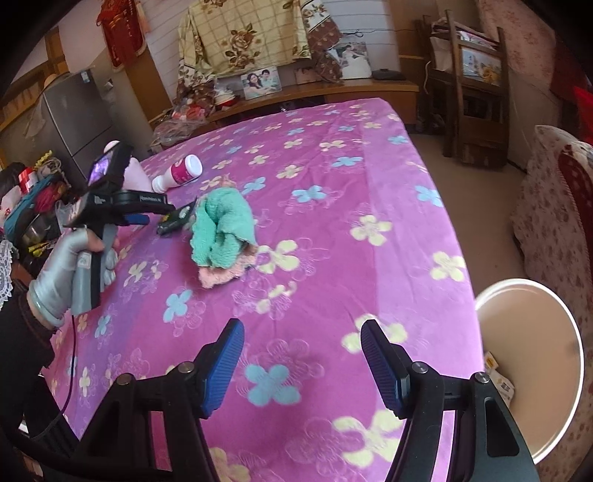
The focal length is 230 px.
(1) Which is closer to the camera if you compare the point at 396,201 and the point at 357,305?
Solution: Between the point at 396,201 and the point at 357,305, the one that comes first in depth is the point at 357,305.
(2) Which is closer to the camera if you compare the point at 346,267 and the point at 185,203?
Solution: Between the point at 346,267 and the point at 185,203, the one that comes first in depth is the point at 346,267.
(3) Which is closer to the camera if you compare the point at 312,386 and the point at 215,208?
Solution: Between the point at 312,386 and the point at 215,208, the one that comes first in depth is the point at 312,386.
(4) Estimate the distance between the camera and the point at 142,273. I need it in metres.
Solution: Looking through the camera, the point at 142,273 is about 0.255 m away.
